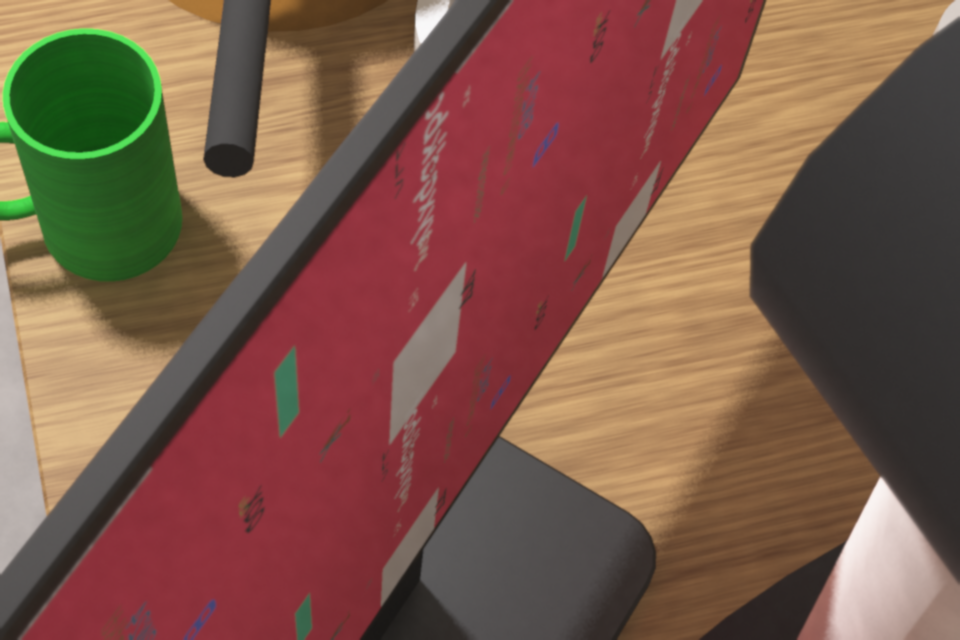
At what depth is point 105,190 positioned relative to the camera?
811mm

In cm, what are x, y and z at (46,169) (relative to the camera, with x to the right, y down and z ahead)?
(-19.5, -6.8, 79.8)

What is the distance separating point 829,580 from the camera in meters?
0.462

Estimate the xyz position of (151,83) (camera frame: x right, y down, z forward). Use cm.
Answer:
(-15.2, -11.0, 82.1)

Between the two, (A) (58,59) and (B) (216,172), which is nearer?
(B) (216,172)

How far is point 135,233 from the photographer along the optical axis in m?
0.854

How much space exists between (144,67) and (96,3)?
0.165m

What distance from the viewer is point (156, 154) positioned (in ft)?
2.685

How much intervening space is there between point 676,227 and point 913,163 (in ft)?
2.166

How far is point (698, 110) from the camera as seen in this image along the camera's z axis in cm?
76.5

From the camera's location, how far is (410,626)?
2.640ft

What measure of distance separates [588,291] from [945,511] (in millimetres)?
478

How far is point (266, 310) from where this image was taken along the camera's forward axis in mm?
371

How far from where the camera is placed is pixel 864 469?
34.11 inches

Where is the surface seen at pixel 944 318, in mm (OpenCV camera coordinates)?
(69, 0, 262)

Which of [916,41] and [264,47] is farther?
[916,41]

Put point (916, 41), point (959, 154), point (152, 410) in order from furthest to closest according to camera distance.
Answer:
point (916, 41)
point (152, 410)
point (959, 154)

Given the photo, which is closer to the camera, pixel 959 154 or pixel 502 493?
pixel 959 154

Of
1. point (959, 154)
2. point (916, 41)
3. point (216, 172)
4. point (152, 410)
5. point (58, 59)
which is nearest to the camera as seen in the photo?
point (959, 154)

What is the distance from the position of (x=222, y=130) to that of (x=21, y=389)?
1111 millimetres

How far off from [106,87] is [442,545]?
0.273 m

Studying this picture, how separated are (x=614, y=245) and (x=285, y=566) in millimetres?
285

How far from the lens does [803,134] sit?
954mm
